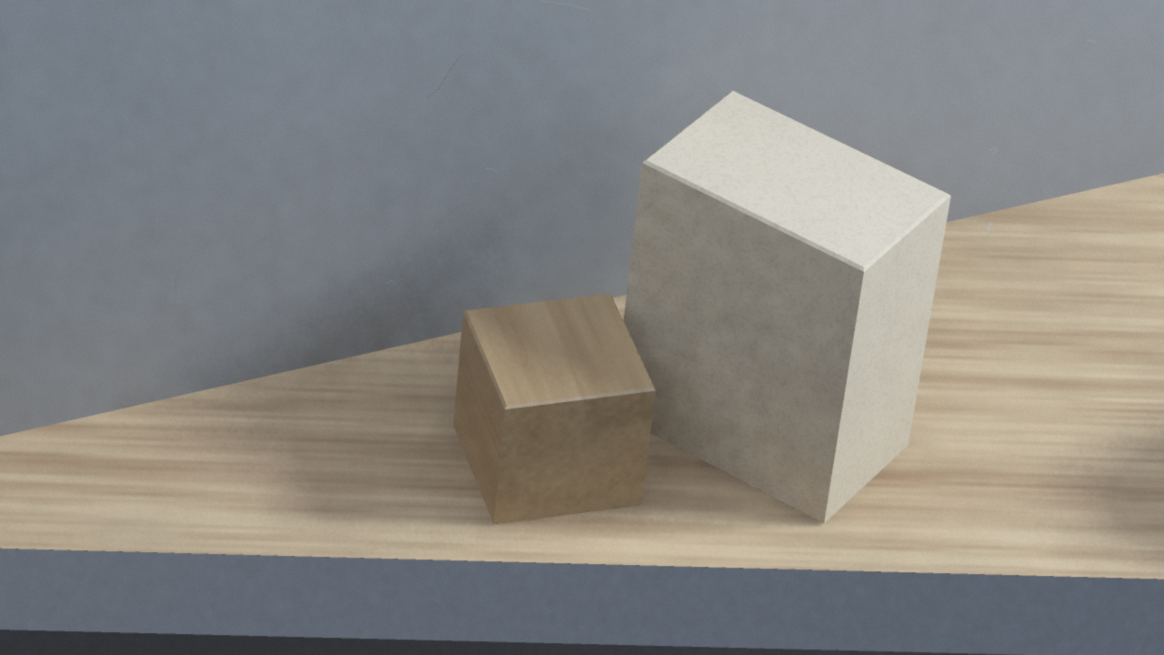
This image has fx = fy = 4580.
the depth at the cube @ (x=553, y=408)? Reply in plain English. The scene depth at the cube @ (x=553, y=408) is 1182 millimetres.
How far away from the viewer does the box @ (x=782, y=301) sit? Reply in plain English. Along the camera's viewing axis, the box @ (x=782, y=301) is 1182 millimetres out.
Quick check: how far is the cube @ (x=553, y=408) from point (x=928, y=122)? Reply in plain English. The distance from the cube @ (x=553, y=408) to point (x=928, y=122) is 172 millimetres.
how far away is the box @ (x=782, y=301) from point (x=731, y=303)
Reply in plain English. The distance separating point (x=731, y=303) and the box @ (x=782, y=301) is roughly 17 millimetres.
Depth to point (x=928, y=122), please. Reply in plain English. Point (x=928, y=122) has a depth from the camera of 1293 millimetres.
